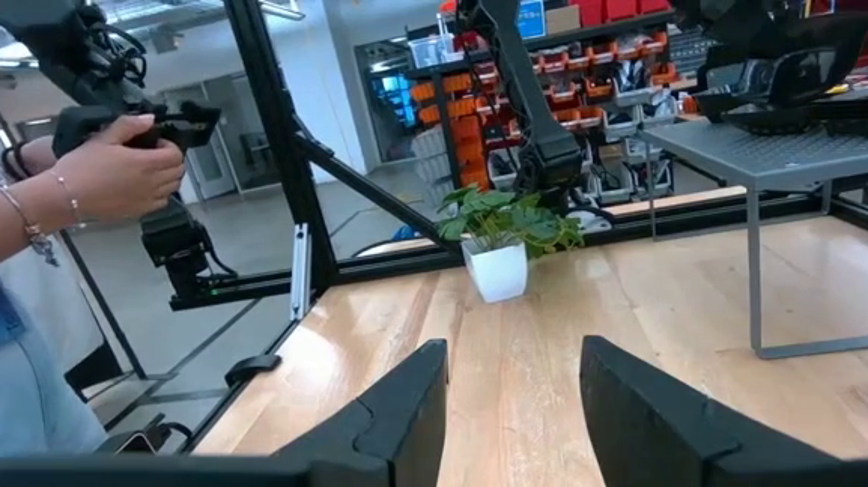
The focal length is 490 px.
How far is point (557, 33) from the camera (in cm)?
198.0
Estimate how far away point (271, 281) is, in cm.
75.8
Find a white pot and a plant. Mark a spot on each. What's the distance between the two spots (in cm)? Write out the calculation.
White pot: pixel (498, 265), depth ≈ 55.7 cm
Plant: pixel (501, 220), depth ≈ 55.9 cm
Offset in the image plane ≈ 5.2 cm
Depth offset = 55.9 − 55.7 = 0.2 cm
Total distance = √(offset in the image plane² + depth offset²) = √(5.2² + 0.2²) = 5.2 cm
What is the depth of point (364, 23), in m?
4.369
